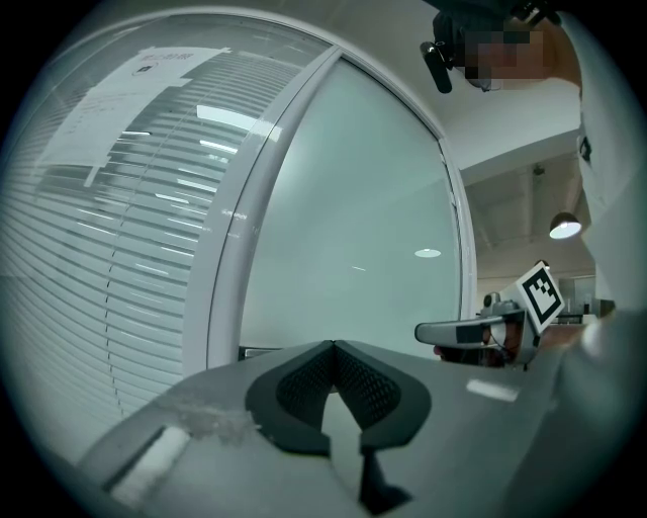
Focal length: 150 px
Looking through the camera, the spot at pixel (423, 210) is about 48.0 centimetres away.
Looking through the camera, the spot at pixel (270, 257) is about 23.1 centimetres away.
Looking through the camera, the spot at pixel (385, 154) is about 41.3 centimetres away.
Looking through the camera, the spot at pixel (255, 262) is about 21.9 centimetres away.
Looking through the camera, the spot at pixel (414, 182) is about 48.1 centimetres away.
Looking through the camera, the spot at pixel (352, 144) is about 34.5 centimetres away.
